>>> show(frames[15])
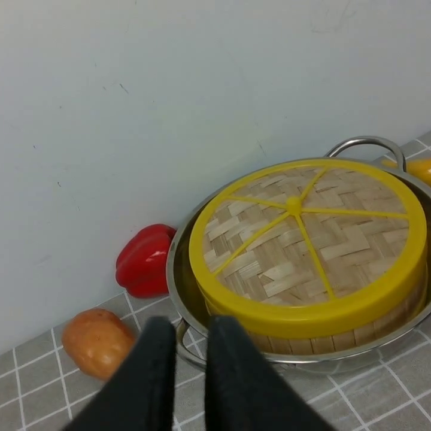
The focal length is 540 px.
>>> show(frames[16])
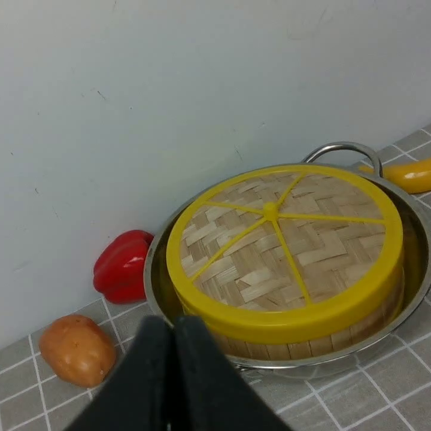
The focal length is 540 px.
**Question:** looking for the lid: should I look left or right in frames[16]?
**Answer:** right

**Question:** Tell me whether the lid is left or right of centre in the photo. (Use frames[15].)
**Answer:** right

